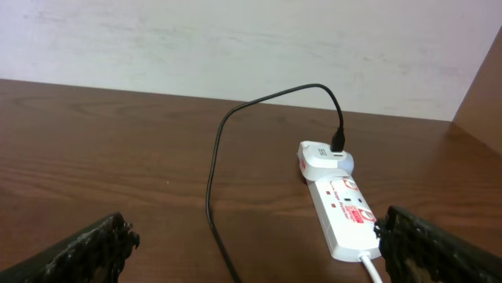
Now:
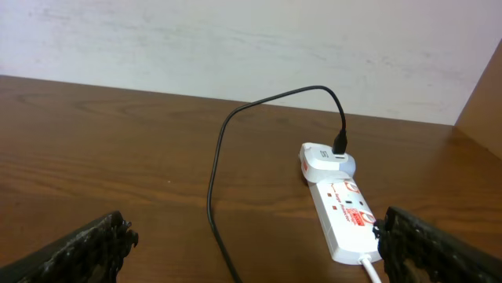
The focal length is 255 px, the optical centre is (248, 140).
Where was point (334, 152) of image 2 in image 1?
[332, 149]
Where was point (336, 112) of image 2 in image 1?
[334, 109]
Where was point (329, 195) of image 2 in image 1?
[328, 193]
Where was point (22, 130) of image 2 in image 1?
[19, 134]
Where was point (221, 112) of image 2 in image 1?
[218, 111]
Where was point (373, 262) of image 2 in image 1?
[373, 259]
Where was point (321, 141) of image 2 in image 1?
[319, 139]
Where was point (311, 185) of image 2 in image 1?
[309, 183]
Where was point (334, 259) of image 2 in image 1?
[334, 256]
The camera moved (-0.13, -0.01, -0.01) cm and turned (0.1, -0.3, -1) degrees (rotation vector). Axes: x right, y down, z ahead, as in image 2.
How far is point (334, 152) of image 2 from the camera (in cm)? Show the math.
Same point in image 1: (332, 149)
Lens distortion: small
Without the rotation = (332, 149) rotated by (-0.1, 0.3, 1) degrees = (333, 151)
Parallax in x = 333 - 334 = -1 px, too small to triangulate
Estimated depth ~ 35.4 cm
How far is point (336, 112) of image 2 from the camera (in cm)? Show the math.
Same point in image 1: (334, 109)
Lens distortion: small
Without the rotation = (334, 109) rotated by (-0.1, 0.3, 1) degrees = (336, 111)
Parallax in y = 111 - 112 = -1 px, too small to triangulate
Estimated depth ~ 60.8 cm
